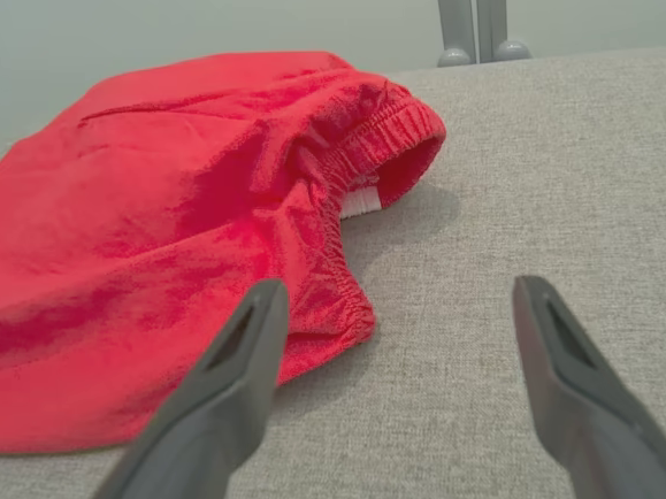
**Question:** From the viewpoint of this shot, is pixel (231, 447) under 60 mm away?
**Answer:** No.

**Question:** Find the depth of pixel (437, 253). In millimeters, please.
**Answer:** Along the camera's viewing axis, pixel (437, 253) is 235 mm out.

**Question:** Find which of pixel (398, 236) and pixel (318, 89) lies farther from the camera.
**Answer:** In this photo, of pixel (398, 236) and pixel (318, 89), the more distant one is pixel (398, 236).

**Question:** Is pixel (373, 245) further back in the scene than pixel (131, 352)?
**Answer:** Yes.

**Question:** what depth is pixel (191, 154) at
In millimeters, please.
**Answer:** From where the picture was taken, pixel (191, 154) is about 209 mm away.

